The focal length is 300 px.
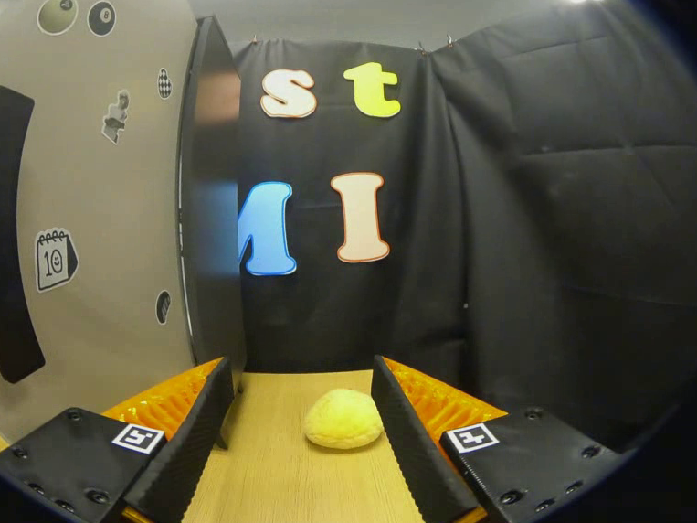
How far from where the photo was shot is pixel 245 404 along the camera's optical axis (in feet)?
2.01

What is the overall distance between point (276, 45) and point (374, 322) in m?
1.18

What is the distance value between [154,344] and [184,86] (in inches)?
15.04

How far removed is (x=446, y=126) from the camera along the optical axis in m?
0.87

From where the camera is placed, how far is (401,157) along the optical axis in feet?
2.91

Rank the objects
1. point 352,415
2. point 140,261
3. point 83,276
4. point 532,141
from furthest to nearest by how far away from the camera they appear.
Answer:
1. point 532,141
2. point 352,415
3. point 140,261
4. point 83,276

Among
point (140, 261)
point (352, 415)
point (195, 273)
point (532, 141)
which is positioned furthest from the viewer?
point (532, 141)

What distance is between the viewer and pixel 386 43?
2.895 feet

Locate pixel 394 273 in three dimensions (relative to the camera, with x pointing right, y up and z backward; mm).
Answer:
(142, -44, -898)

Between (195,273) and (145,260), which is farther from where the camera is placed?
(195,273)

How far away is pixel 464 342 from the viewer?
2.874 ft

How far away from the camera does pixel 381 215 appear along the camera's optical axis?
88.0 centimetres

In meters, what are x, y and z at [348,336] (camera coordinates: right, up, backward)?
(0.005, -0.264, -0.890)

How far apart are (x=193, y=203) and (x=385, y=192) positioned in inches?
25.45

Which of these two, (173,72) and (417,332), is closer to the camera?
(173,72)

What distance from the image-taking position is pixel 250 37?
0.77 m

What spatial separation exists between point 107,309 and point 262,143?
0.76m

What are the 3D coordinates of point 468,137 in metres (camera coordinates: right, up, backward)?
(0.407, 0.442, -0.823)

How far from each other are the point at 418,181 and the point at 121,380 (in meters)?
0.92

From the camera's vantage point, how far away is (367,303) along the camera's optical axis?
891 mm

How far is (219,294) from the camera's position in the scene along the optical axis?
1.554 feet

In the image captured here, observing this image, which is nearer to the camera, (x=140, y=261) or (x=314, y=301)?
(x=140, y=261)

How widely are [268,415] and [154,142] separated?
65.4cm
